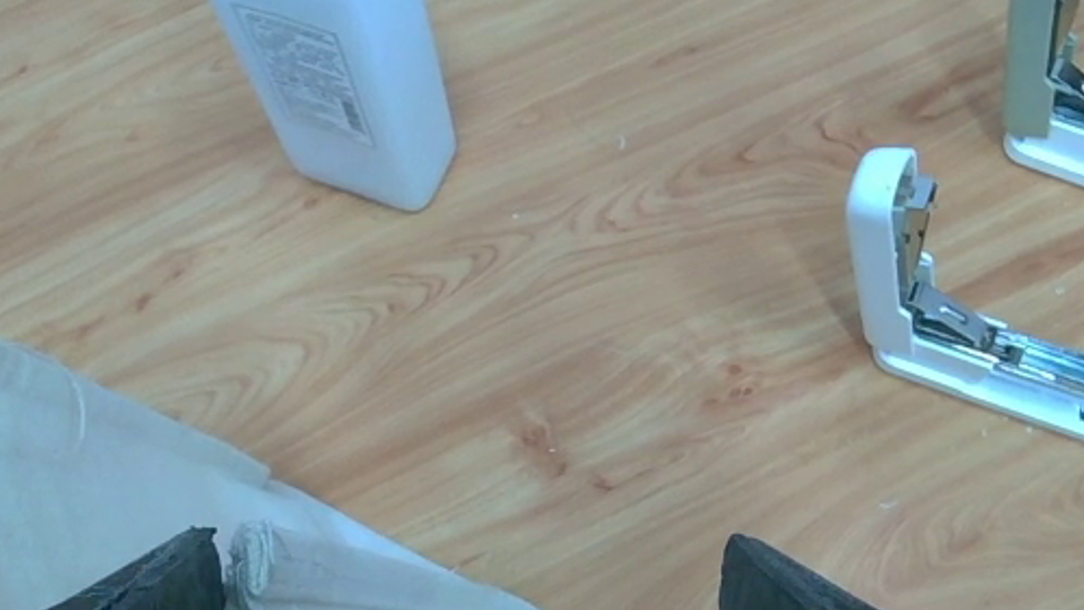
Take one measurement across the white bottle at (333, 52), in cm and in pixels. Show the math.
Physical size: about 8.0 cm
Opposite edges: (245, 73), (432, 29)
Size in pixels = sqrt((432 - 245)^2 + (73 - 29)^2) = 192 px
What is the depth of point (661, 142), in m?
0.454
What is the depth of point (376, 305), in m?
0.443
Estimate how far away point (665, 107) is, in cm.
45.9
